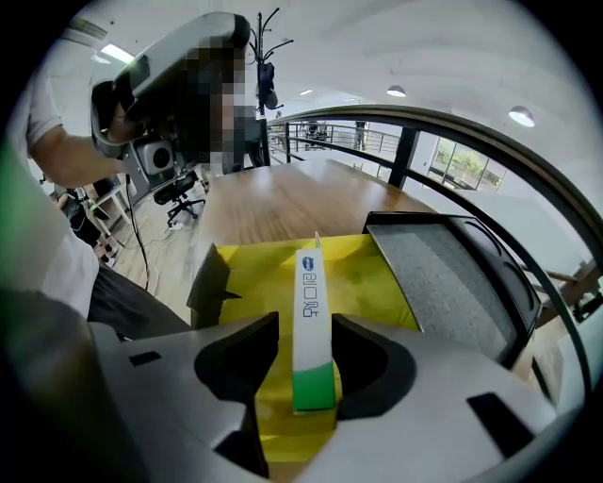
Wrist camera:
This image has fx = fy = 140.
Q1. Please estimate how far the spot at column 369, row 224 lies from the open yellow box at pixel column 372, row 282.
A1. Straight line: 3.0in.

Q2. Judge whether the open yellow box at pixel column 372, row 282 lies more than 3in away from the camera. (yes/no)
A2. Yes.

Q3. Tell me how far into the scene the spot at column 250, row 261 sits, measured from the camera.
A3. That's 7.3in.

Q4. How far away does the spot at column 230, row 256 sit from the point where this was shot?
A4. The spot at column 230, row 256 sits about 6.9in away.

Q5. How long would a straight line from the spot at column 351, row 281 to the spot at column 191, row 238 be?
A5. I'd say 71.3in.

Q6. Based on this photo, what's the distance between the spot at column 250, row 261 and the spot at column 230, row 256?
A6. Looks like 1.1in.

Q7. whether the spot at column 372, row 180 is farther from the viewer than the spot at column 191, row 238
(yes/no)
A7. No.

